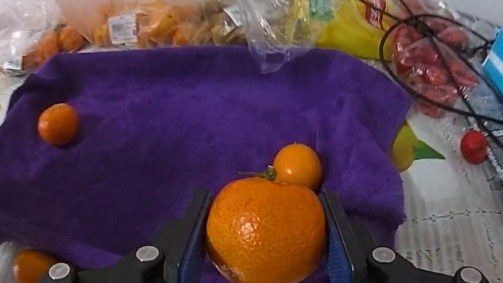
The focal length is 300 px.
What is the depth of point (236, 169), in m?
0.22
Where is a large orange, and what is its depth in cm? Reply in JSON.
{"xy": [265, 236], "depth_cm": 8.7}
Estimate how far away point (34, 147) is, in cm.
23.5
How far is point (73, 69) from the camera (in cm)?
29.2
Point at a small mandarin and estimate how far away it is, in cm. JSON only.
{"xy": [299, 166], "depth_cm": 18.4}
